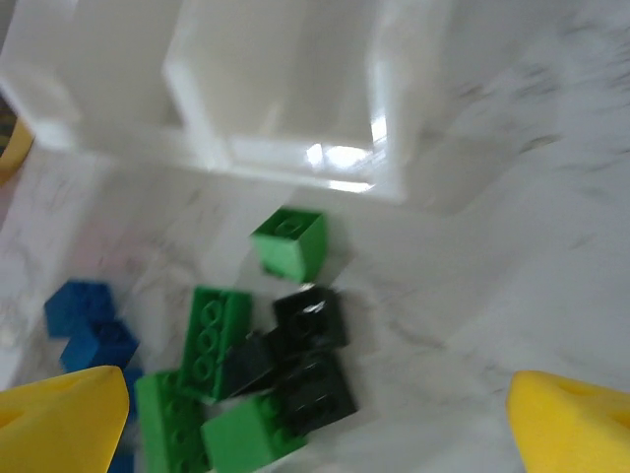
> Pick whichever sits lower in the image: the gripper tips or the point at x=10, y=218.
The gripper tips
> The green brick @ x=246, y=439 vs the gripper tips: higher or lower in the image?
Lower
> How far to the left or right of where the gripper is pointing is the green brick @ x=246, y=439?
Left: 3.5cm
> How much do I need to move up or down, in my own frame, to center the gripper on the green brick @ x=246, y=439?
Down: 9.8cm
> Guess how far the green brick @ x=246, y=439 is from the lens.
19.1cm
